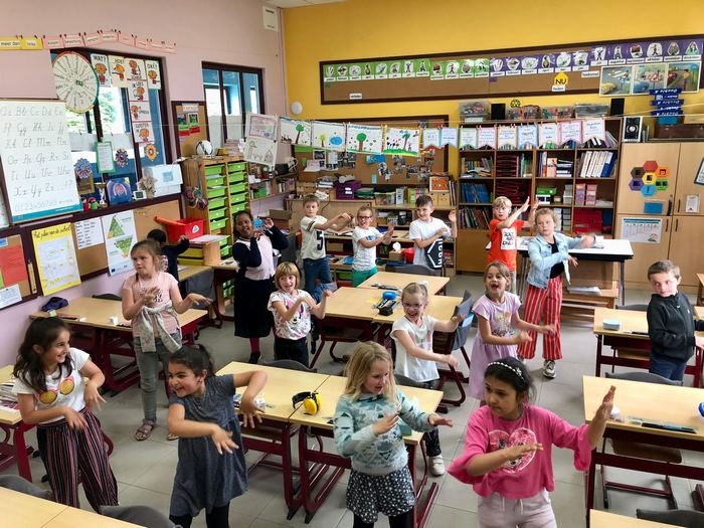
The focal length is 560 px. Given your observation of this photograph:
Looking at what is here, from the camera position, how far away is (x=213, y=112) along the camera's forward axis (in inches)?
303

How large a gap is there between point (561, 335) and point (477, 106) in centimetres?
365

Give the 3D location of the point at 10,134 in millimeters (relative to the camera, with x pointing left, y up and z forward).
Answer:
(2905, 1104, 4777)

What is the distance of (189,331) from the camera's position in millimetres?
5016

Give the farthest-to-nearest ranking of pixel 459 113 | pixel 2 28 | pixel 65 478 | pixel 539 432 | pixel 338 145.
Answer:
pixel 459 113 > pixel 338 145 > pixel 2 28 > pixel 65 478 > pixel 539 432

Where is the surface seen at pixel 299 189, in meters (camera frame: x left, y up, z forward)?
(0.86, 1.21, 9.16)

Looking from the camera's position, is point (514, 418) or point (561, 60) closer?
point (514, 418)

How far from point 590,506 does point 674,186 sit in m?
5.39

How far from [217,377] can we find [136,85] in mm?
4654

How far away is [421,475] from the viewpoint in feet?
12.4

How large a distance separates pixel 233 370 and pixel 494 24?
254 inches

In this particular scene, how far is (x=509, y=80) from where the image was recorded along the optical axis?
26.1 feet

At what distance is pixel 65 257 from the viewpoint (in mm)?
5379

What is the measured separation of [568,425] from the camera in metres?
2.28

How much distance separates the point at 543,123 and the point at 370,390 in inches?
216

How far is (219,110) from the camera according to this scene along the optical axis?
7820mm

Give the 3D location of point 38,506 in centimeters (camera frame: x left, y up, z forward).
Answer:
(138, -106, 246)

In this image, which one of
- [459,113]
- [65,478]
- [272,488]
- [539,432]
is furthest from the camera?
[459,113]

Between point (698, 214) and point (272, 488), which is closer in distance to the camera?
point (272, 488)

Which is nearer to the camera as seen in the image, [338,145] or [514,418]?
[514,418]

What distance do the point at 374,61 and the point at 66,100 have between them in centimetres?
478

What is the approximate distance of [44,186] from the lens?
200 inches

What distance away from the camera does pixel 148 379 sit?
14.4ft
